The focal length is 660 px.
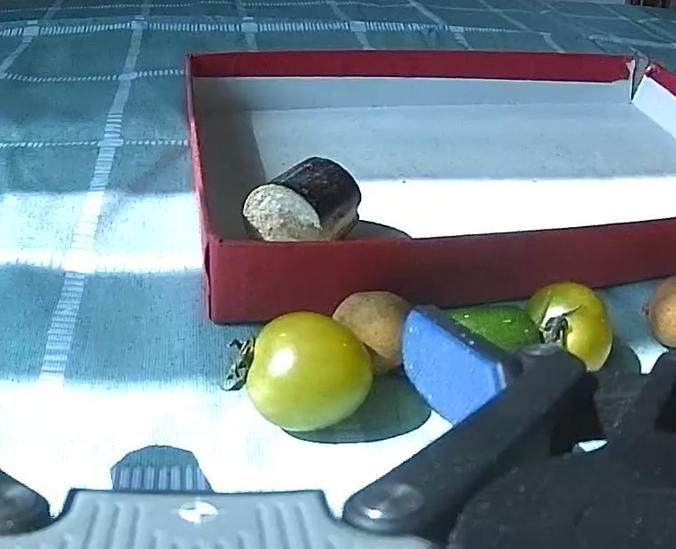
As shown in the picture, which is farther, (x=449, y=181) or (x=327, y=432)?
(x=449, y=181)

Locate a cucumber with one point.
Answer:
[491, 323]

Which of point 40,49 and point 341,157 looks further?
point 40,49

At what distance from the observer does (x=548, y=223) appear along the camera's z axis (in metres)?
0.30

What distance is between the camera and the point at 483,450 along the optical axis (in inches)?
3.07

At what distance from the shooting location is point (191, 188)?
30.1cm

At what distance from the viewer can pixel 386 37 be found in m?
0.52

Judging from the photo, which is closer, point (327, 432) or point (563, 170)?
point (327, 432)

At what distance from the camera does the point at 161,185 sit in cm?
30.0

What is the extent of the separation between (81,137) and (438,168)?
19.0 cm

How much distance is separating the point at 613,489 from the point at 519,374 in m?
0.03

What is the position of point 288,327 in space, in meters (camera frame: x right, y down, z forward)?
(-0.014, 0.015, 0.187)

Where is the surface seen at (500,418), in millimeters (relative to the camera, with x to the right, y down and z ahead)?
(22, 19, 85)

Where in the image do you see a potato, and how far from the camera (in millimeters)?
(375, 314), 206 millimeters

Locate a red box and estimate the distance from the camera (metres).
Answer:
(482, 272), 0.236 metres

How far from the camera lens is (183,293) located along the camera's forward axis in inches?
9.40

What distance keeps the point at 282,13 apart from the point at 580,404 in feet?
1.81

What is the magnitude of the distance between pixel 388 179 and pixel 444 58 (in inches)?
4.71

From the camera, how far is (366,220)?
11.38 inches

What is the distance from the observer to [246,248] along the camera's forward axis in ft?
0.69

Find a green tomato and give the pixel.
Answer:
(309, 372)
